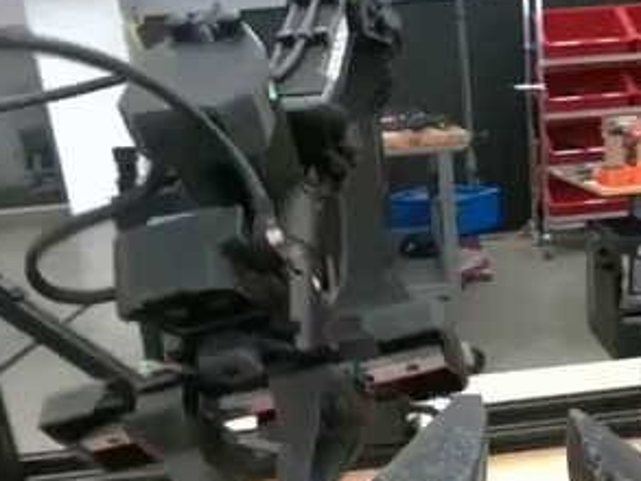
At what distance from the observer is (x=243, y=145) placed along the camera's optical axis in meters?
0.312

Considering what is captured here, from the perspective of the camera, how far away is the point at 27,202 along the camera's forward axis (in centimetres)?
485.6

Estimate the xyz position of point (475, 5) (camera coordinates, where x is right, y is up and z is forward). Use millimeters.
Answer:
(982, 1467, 4461)

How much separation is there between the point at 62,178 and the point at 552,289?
3.107 meters

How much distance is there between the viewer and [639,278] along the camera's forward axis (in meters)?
2.647

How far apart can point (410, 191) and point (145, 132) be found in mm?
3559

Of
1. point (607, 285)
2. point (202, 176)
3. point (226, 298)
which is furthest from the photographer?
point (607, 285)

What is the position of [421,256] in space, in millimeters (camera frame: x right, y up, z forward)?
(487, -80, 3370)

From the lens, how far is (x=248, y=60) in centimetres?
32.5

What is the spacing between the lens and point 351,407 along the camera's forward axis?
299 millimetres

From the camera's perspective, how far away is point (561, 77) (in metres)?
4.048

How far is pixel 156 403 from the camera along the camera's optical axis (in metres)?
0.308

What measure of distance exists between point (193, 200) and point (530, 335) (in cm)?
288.4

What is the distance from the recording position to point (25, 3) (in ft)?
15.543

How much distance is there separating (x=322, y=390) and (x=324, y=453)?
0.085ft

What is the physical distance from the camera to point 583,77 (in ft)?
13.177

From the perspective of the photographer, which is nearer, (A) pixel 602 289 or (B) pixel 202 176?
(B) pixel 202 176

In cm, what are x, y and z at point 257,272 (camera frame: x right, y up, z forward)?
(-2.4, -1.3, 29.4)

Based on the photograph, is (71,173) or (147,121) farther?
(71,173)

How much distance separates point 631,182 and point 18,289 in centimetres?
263.5

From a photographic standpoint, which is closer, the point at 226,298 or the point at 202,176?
the point at 226,298

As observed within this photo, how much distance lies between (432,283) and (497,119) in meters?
1.862

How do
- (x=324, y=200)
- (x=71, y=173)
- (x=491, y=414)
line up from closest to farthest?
(x=324, y=200) → (x=491, y=414) → (x=71, y=173)
